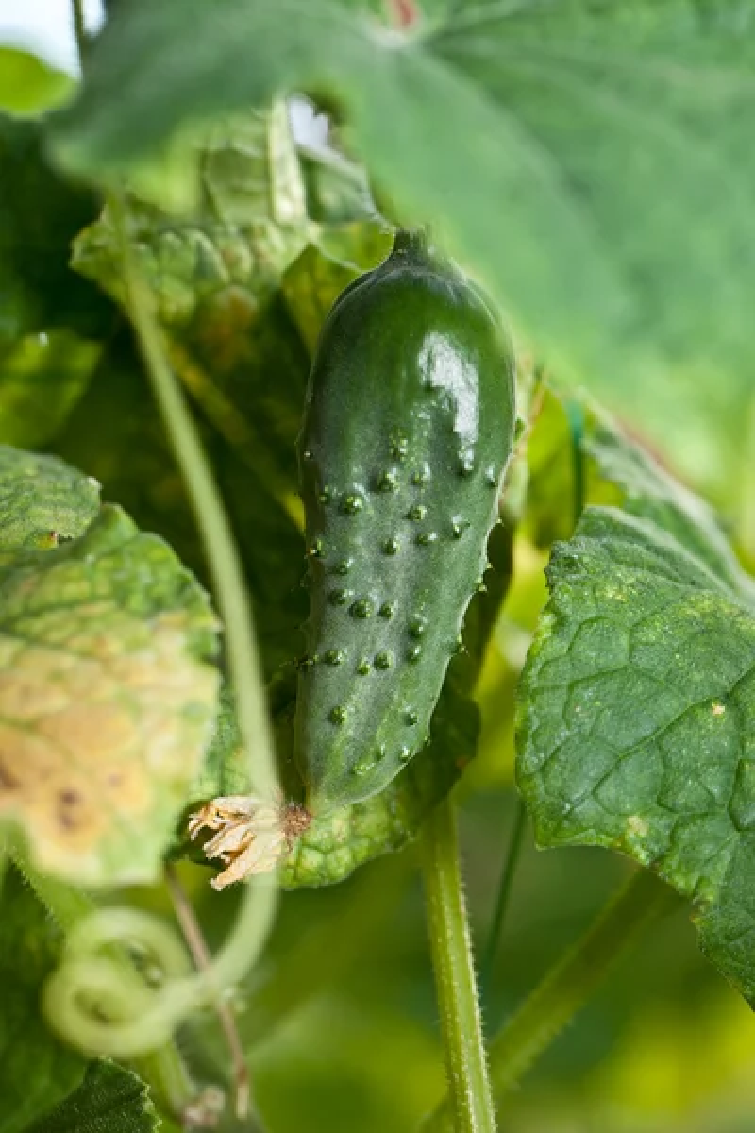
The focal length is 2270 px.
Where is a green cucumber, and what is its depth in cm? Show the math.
Position in the image: (391, 510)
Edge pixels: (346, 805), (431, 250)
Size in the image = √((431 − 346)² + (805 − 250)²) = 561 px
True size ≈ 9.7 cm
Distance from the camera = focal length × true size ÷ size in the image = 2270 × 9.7 ÷ 561 = 39.2 cm
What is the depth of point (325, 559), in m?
0.39
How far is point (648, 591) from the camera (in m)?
0.43
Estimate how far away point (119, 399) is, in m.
0.54
